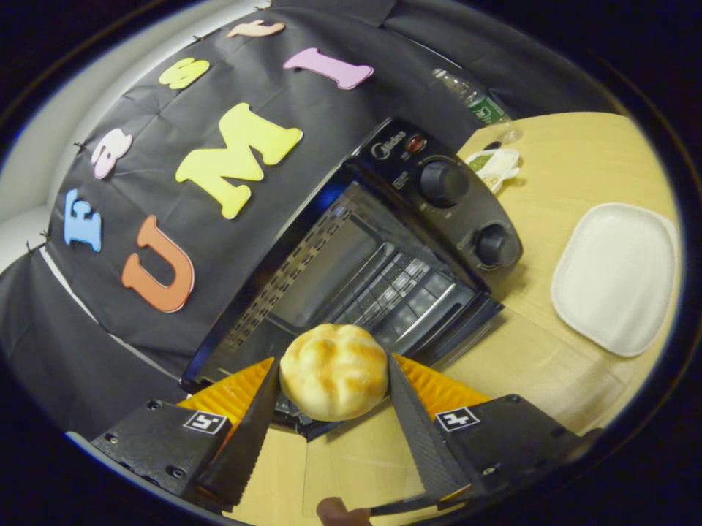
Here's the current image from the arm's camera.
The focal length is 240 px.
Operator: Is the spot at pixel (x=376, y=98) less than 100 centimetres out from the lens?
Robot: Yes
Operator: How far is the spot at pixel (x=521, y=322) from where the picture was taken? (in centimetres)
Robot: 17.2
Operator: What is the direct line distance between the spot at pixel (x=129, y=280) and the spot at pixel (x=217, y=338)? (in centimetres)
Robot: 82.0
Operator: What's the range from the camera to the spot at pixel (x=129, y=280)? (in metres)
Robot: 0.570
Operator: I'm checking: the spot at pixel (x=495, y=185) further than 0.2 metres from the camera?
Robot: Yes
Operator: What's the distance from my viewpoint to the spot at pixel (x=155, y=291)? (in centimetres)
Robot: 60.3
